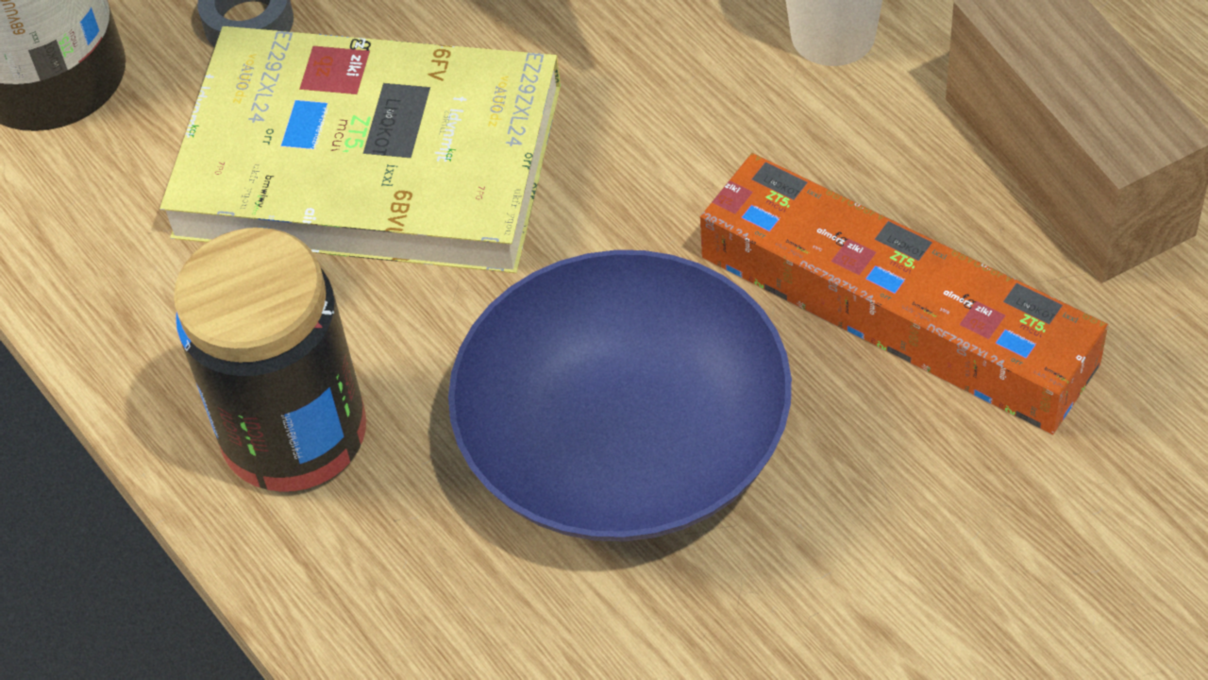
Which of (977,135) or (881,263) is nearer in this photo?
(881,263)

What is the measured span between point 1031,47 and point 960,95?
0.07 m

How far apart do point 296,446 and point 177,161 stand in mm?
210

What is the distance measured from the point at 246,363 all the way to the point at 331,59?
0.27 meters

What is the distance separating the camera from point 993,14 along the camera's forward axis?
1.22m

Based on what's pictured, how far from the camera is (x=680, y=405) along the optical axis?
1186 millimetres

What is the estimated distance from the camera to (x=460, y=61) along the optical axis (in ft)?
4.25

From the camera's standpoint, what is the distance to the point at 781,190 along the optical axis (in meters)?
1.22

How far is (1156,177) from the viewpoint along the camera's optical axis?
116.2 cm

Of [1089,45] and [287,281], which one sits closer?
[287,281]

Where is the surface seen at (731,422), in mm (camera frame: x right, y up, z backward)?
(63, -41, -1172)

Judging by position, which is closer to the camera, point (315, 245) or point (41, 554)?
point (315, 245)

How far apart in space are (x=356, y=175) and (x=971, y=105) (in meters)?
0.33

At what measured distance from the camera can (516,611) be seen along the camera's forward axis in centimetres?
113.0

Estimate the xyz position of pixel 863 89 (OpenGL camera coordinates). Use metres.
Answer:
(0.141, 0.137, -1.300)

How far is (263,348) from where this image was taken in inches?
42.35

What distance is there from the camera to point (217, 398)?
43.76 inches
